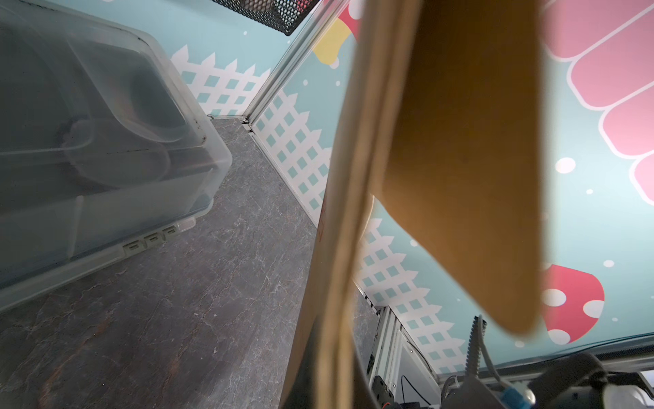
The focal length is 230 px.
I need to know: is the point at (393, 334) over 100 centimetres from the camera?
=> No.
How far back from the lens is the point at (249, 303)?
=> Estimated at 43.1 centimetres.
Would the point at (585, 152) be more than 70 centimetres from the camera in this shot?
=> No.
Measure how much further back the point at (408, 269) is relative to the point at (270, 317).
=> The point at (408, 269) is 23.7 centimetres farther back.
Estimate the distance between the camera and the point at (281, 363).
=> I'd estimate 42.0 centimetres.
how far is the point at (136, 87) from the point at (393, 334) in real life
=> The distance is about 78.5 centimetres.
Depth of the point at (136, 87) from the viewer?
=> That's 23.2 centimetres.
